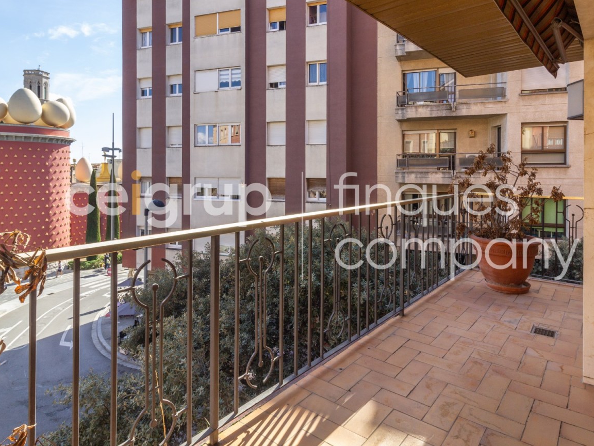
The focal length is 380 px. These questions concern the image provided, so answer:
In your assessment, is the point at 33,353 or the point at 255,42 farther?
the point at 255,42

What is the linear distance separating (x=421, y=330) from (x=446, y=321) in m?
0.31

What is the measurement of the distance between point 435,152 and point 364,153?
270 centimetres

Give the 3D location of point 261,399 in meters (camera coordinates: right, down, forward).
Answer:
(-0.18, 0.91, 1.96)

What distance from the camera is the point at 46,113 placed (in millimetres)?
23474

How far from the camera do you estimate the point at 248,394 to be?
4.99 m

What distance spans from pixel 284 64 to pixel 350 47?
2813 millimetres

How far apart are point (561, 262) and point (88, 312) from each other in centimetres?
1806

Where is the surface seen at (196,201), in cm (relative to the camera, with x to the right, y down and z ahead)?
(-462, -99, 1760)

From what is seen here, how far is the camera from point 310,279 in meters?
2.09

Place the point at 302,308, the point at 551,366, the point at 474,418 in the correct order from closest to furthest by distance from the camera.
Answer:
the point at 474,418, the point at 551,366, the point at 302,308

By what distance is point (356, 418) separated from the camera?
1817 mm

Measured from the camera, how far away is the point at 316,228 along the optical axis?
8.98m

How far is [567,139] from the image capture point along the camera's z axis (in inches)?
491

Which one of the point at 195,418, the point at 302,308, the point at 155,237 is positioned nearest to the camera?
the point at 155,237

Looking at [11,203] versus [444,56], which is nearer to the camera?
[444,56]

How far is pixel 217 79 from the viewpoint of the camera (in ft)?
55.9

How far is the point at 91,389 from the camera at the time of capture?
176 inches

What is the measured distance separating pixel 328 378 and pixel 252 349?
10.8 ft

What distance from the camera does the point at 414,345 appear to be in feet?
8.48

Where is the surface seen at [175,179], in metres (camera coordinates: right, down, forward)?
(-5.74, -2.06, 18.12)

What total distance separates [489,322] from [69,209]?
99.4ft

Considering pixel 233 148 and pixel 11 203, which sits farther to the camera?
pixel 11 203
